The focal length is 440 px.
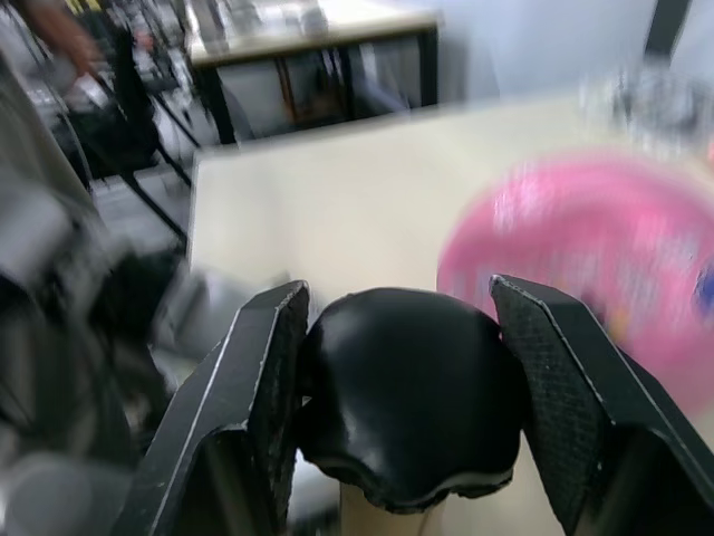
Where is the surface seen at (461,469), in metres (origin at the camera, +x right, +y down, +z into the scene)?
(0.016, 0.031, 0.067)

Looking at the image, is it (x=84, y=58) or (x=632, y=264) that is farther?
(x=84, y=58)

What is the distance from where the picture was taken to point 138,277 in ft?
0.885

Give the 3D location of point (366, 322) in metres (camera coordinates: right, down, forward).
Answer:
(0.002, 0.010, 0.084)

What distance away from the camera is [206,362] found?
0.065 metres

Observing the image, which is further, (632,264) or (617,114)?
(617,114)

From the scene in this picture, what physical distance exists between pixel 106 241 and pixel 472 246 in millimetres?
225

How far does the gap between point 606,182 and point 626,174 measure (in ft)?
0.046

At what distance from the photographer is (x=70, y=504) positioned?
368 mm

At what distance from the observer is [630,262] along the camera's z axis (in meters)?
0.214

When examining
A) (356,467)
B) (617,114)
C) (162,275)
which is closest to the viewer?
(356,467)

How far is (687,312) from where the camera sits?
0.210m

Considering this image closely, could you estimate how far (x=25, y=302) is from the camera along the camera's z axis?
0.236 meters

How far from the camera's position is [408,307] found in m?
0.087

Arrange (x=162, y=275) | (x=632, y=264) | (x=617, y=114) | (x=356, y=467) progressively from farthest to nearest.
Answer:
(x=617, y=114) > (x=162, y=275) > (x=632, y=264) > (x=356, y=467)

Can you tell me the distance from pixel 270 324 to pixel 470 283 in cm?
21.0

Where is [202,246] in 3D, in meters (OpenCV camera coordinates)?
(-0.187, -0.025, 0.530)

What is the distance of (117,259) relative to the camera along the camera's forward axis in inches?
10.47

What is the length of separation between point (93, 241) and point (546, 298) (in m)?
0.267

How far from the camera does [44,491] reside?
348mm

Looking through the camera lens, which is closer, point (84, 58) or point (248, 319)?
point (248, 319)

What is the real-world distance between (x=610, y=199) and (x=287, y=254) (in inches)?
13.46
